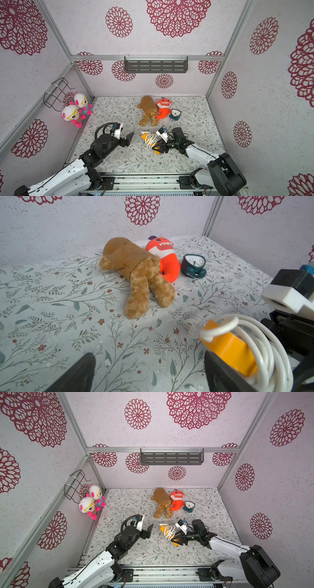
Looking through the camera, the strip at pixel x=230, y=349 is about 159 mm away.
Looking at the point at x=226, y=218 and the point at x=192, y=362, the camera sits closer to the point at x=192, y=362.
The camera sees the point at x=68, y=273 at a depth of 418 mm.
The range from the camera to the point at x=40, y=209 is 371 mm.
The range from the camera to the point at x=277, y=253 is 585 mm.
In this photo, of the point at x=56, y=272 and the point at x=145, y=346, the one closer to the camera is the point at x=145, y=346.
